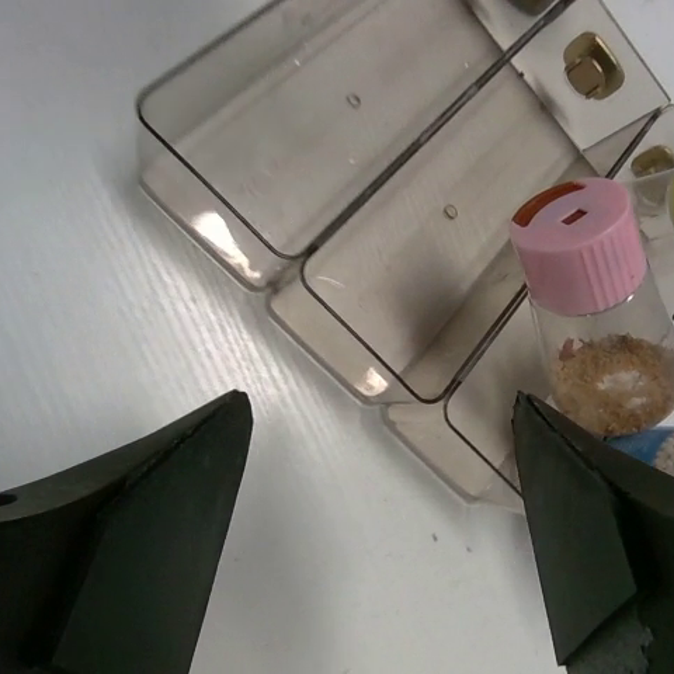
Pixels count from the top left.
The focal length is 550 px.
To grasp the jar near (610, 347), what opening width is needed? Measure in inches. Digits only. 2.0
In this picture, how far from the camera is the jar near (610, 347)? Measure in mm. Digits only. 224
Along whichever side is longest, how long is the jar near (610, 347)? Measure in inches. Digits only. 4.5
